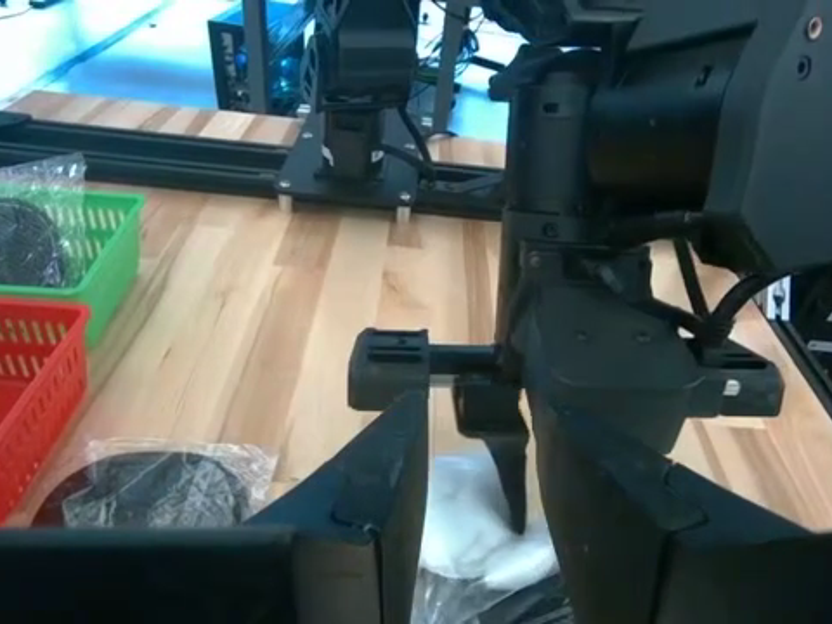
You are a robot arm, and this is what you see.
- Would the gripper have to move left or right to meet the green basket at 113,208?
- left
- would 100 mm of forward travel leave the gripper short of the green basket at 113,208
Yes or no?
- yes
